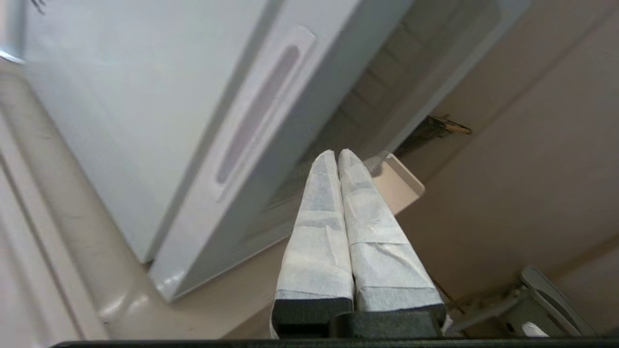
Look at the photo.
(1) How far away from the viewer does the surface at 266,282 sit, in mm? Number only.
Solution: 431
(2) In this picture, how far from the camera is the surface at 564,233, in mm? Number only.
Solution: 1732
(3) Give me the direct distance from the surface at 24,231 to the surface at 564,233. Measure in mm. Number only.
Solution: 2218
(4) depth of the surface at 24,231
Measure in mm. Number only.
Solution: 300
